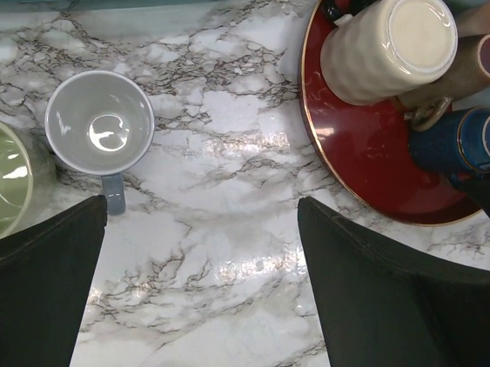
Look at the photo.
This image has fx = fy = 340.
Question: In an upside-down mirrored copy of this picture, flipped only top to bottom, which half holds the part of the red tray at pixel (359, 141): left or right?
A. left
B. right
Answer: B. right

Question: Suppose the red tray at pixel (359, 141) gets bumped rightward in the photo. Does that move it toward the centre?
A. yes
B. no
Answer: B. no

